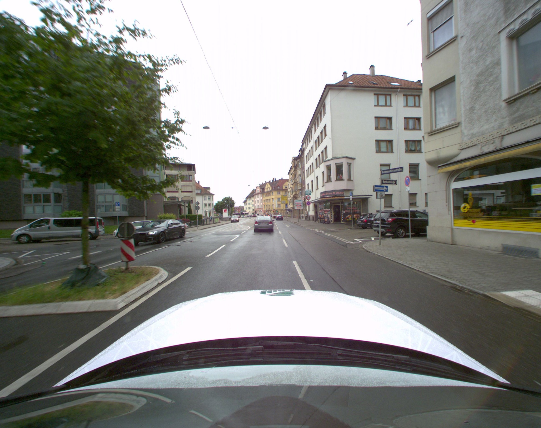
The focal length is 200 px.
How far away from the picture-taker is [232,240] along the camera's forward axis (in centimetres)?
1227

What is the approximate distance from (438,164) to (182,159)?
9.93 m

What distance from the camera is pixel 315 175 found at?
32563 millimetres

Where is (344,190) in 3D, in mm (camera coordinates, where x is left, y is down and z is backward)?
(-8101, -2552, -23399)

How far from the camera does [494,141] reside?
21.3 ft

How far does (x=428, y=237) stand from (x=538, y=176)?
4.40 meters

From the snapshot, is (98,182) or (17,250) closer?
(98,182)

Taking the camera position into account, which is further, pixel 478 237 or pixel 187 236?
pixel 187 236

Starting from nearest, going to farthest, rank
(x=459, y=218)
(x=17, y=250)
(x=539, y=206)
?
(x=539, y=206) < (x=459, y=218) < (x=17, y=250)

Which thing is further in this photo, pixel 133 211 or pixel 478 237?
pixel 133 211

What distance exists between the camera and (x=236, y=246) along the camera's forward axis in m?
9.74

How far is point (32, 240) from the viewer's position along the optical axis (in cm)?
1562

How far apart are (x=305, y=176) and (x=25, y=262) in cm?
3879

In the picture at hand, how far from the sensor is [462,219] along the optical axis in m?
7.89

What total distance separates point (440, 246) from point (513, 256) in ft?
7.37

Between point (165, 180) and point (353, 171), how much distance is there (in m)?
22.5

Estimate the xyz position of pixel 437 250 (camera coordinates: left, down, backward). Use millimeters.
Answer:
(-5950, 1334, -7368)

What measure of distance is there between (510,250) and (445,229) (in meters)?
2.24

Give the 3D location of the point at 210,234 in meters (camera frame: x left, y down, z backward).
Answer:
(5.26, 1.74, -16.77)

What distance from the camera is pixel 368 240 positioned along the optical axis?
37.7 feet

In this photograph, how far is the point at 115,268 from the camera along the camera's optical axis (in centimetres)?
560

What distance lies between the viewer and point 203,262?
6.41 m

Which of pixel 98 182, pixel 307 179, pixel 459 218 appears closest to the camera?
pixel 98 182
